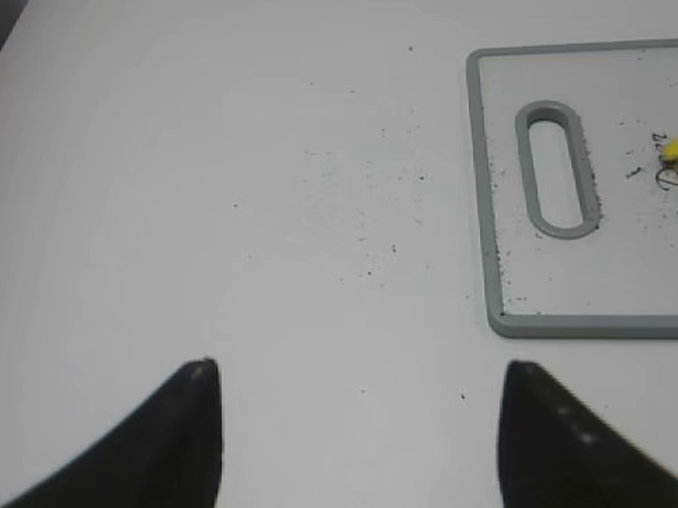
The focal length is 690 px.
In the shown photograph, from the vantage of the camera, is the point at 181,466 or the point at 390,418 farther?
the point at 390,418

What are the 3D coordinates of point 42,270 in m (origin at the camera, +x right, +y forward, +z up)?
(-0.179, 0.423, -0.010)

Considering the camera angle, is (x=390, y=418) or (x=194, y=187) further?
(x=194, y=187)

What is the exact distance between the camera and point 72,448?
354 mm

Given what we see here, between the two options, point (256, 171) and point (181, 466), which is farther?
point (256, 171)

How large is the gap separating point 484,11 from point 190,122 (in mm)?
237

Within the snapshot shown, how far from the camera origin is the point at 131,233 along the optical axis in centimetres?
43.2

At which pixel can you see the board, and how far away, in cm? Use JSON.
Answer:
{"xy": [625, 267], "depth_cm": 37.3}

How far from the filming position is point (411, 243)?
403mm

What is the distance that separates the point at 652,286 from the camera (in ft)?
1.195

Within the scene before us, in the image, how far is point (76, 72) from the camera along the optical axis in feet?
1.748

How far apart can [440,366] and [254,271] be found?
0.122 m

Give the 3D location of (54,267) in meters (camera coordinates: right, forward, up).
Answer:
(-0.173, 0.424, -0.008)

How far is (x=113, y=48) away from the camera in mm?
544

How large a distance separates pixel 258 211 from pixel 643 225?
0.742 feet

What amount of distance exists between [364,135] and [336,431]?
204 mm

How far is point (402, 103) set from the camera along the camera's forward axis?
473mm

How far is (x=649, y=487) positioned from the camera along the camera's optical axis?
8.0cm
